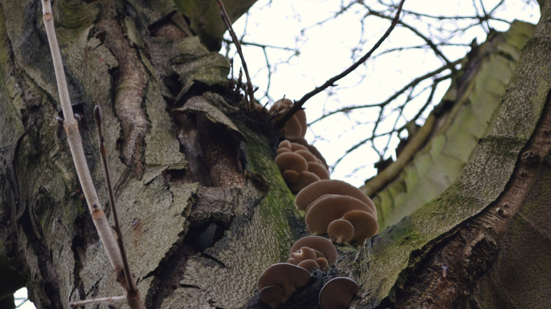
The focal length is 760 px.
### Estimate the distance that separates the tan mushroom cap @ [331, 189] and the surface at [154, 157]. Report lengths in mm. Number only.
283

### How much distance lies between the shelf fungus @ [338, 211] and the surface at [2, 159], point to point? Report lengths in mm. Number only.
507

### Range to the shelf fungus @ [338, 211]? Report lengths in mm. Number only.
1153

